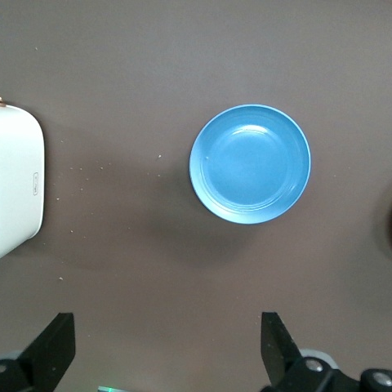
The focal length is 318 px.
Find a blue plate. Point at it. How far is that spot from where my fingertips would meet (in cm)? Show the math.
Where the fingertips would meet: pixel (168, 319), depth ≈ 16.4 cm
Blue plate: pixel (249, 164), depth ≈ 53.9 cm
Forward = object depth − fingertip depth = 53.9 − 16.4 = 37.5 cm
Right of the fingertips ≈ 11.3 cm
Down from the fingertips ≈ -12.2 cm
Distance = √(forward² + right² + down²) = √(37.5² + 11.3² + (-12.2)²) = 41.0 cm
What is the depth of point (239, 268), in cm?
59.5
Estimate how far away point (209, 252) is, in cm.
58.8
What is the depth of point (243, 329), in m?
0.628
